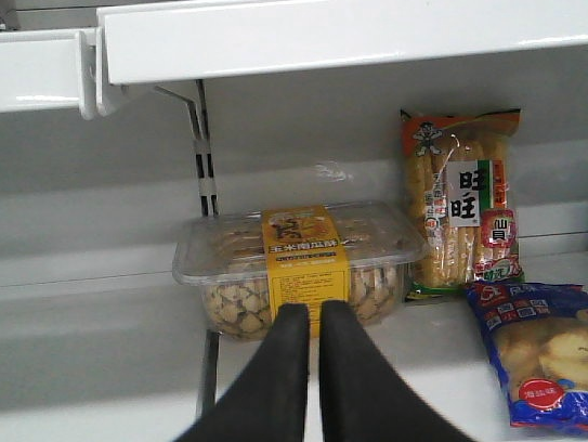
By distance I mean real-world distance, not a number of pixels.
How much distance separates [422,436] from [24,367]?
0.538m

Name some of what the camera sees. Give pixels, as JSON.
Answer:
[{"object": "clear biscuit tub", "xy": [301, 270]}]

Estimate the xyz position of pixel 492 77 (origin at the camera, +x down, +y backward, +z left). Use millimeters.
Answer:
(-158, -578, -219)

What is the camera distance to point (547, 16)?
0.218m

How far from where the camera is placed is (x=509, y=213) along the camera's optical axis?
1.829 ft

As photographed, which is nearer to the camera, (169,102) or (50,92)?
(50,92)

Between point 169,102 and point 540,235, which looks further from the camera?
point 540,235

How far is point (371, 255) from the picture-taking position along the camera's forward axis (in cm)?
48.7

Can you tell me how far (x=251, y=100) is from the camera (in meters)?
0.576

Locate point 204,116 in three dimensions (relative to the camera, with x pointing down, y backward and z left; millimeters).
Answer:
(-114, -580, 97)

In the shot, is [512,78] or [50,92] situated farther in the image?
[512,78]

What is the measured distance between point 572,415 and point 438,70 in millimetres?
366

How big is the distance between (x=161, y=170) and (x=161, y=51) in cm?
39.6

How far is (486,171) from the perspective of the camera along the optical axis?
1.833ft

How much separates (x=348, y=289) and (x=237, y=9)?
0.321 m

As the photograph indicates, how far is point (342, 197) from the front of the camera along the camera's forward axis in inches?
24.48

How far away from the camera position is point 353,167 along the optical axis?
0.609m

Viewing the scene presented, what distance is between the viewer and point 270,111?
581mm
